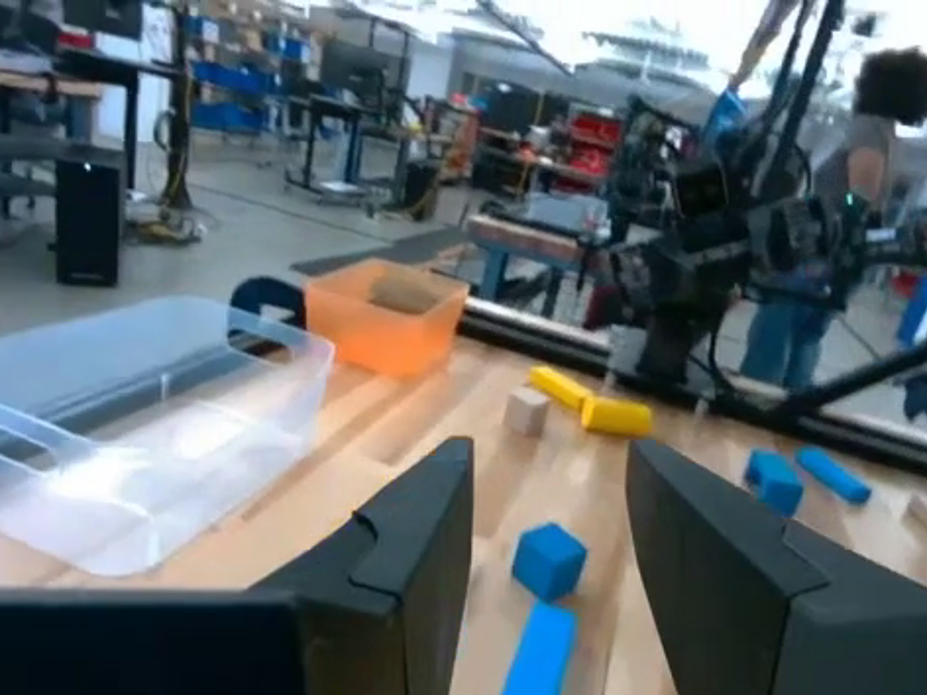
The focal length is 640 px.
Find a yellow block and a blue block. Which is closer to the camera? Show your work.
Yellow block: pixel (609, 415), depth ≈ 60.5 cm
Blue block: pixel (541, 664), depth ≈ 30.3 cm
Depths: 30.3 < 60.5
Answer: blue block
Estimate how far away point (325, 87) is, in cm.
483.6
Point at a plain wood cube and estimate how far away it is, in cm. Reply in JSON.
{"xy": [527, 401], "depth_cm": 56.4}
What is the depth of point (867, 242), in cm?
50.9
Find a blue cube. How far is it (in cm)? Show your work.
Position in the image: (770, 478)
Endpoints: (751, 457), (798, 504)
Size in the image = √((798 - 751)² + (504 - 457)²) = 66 px
Physical size ≈ 5.6 cm
Distance from the camera = focal length × physical size / size in the image = 640 × 5.6 / 66 = 54.3 cm
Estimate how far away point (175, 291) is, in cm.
322.0
